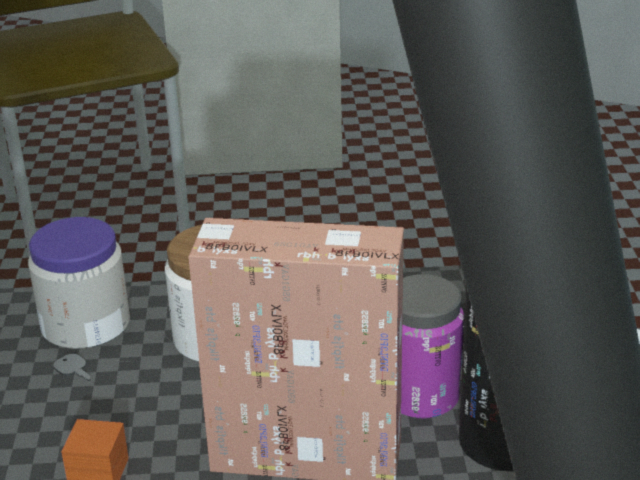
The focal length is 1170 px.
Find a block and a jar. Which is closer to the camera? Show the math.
Block: at (95, 451), depth ≈ 90.0 cm
Jar: at (78, 282), depth ≈ 103.1 cm
Comparison: 90.0 < 103.1
Answer: block
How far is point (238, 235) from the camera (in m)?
0.85
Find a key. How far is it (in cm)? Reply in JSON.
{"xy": [71, 366], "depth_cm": 104.9}
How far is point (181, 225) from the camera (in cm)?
295.8
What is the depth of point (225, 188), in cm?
316.8
